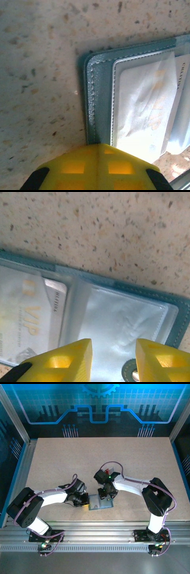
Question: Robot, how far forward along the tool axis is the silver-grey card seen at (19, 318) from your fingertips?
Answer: 0.035 meters

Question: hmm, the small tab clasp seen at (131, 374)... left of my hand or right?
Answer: right

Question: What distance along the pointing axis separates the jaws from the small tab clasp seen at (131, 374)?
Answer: 0.015 meters

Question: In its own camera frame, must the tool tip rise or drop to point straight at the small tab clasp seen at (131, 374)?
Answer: down

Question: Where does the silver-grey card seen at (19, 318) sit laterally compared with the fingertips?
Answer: 0.077 meters to the left

